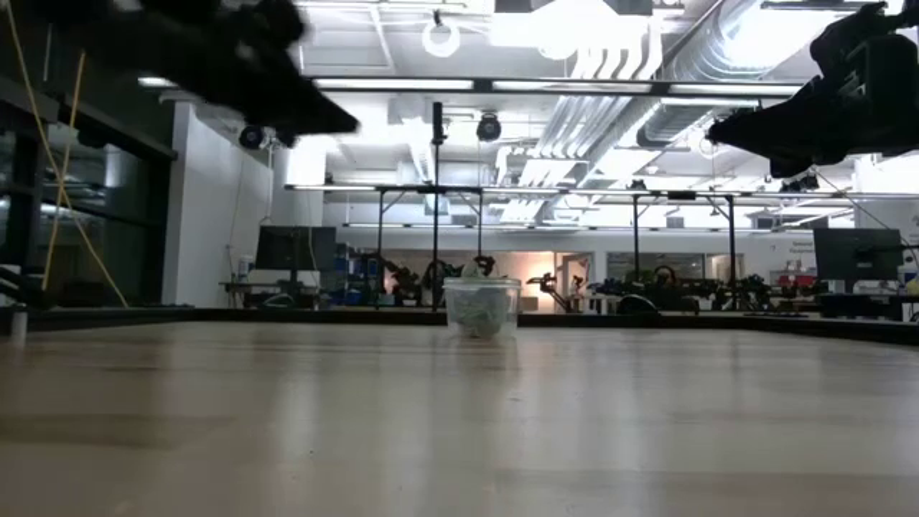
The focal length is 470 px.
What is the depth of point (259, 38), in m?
0.393
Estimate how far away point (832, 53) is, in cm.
39.3
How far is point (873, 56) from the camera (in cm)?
30.7
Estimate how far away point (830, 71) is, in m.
0.404
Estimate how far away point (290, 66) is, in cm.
39.4
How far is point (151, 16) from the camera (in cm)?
39.2
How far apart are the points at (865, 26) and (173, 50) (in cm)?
54.7
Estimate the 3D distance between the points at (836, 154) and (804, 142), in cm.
4.5
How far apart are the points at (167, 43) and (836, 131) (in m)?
0.540
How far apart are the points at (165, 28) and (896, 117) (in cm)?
54.5
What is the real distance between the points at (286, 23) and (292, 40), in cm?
2.7
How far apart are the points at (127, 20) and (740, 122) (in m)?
0.522
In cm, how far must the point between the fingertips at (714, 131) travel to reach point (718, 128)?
0.6
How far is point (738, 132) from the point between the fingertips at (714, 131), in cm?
2.0
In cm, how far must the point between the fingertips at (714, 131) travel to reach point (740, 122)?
2.1
